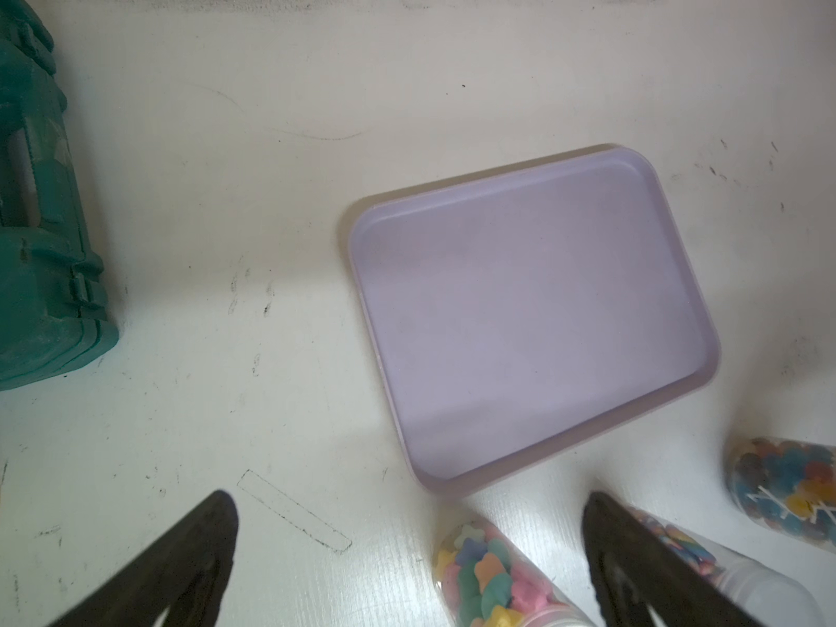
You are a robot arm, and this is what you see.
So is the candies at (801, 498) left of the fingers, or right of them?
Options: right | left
right
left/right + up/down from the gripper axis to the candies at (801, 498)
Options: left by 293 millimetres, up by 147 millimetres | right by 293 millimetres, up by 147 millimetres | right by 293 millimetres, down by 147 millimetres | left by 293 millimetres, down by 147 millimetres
right by 293 millimetres, down by 147 millimetres
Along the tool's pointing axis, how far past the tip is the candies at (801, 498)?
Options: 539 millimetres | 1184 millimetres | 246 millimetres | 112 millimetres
112 millimetres
